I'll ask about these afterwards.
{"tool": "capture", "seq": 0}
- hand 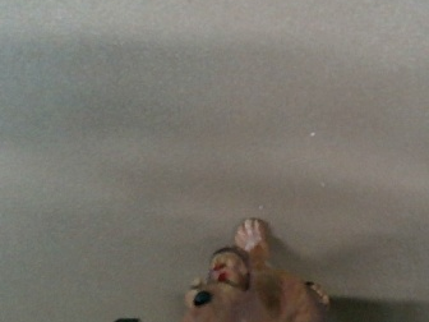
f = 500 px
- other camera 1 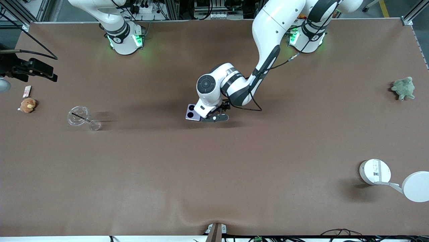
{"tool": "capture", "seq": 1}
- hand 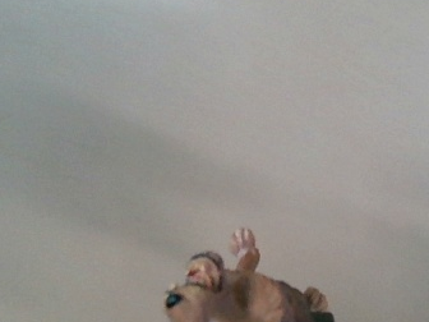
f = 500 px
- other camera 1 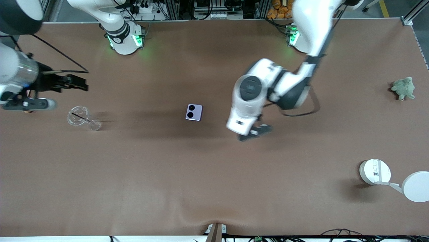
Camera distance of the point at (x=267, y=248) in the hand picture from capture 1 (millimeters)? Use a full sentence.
The camera's distance to the point at (x=267, y=248) in the hand picture from capture 1 comes out to 341 mm.
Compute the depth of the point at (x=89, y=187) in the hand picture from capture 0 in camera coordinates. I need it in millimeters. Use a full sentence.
The camera's distance to the point at (x=89, y=187) in the hand picture from capture 0 comes out to 165 mm.
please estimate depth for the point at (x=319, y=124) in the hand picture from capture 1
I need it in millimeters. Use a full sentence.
The point at (x=319, y=124) in the hand picture from capture 1 is at a depth of 317 mm.
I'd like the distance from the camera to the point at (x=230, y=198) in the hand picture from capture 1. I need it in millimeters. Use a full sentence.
Along the camera's viewing axis, the point at (x=230, y=198) in the hand picture from capture 1 is 341 mm out.
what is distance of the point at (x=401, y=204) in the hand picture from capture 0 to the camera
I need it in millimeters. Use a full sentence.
The point at (x=401, y=204) in the hand picture from capture 0 has a depth from the camera of 140 mm.
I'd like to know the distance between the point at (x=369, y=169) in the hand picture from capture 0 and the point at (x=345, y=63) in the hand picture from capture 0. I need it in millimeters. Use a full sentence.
As the crow flies, the point at (x=369, y=169) in the hand picture from capture 0 to the point at (x=345, y=63) in the hand picture from capture 0 is 31 mm.
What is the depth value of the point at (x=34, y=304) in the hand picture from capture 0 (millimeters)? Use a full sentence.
The point at (x=34, y=304) in the hand picture from capture 0 is at a depth of 183 mm.
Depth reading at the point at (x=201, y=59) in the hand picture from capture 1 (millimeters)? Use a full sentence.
The picture puts the point at (x=201, y=59) in the hand picture from capture 1 at a depth of 328 mm.
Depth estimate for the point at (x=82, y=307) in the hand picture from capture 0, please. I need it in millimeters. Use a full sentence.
The point at (x=82, y=307) in the hand picture from capture 0 sits 178 mm from the camera.
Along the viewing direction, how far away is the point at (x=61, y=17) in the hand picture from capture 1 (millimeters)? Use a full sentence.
The depth at the point at (x=61, y=17) in the hand picture from capture 1 is 345 mm.
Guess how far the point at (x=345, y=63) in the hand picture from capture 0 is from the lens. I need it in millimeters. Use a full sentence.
The camera sees the point at (x=345, y=63) in the hand picture from capture 0 at a depth of 134 mm.
